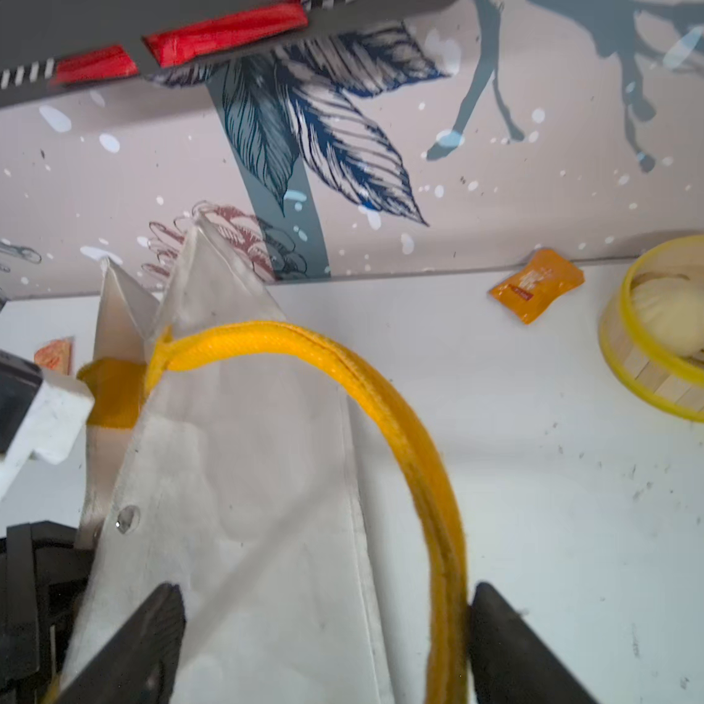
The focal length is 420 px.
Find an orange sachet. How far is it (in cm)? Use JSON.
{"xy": [535, 285], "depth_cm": 49.0}
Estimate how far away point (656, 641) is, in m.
0.321
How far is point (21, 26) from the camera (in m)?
0.253
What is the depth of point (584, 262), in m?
0.546
